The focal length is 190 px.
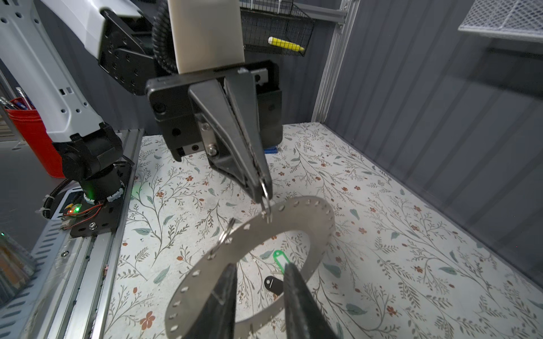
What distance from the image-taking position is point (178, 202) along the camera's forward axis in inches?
16.85

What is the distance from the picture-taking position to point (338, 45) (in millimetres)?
737

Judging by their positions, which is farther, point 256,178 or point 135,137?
point 135,137

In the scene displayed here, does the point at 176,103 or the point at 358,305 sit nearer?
the point at 176,103

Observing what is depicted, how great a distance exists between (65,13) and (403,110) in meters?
0.739

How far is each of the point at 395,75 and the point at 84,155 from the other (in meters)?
0.792

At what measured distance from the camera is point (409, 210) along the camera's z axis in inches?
18.88

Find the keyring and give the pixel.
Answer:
(296,218)

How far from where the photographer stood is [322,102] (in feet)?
2.803

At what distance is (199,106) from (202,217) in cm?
32.8

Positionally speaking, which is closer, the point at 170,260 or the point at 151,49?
the point at 151,49

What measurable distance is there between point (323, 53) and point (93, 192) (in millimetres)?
833

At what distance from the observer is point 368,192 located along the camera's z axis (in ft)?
1.701

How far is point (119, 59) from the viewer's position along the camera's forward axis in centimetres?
20.7

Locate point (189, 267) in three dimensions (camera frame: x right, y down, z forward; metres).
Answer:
(-0.122, 0.164, 0.323)

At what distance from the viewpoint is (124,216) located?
0.388 m

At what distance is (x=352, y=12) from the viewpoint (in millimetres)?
676

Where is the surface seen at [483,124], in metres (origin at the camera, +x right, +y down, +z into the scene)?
(0.491, -0.084, 0.421)
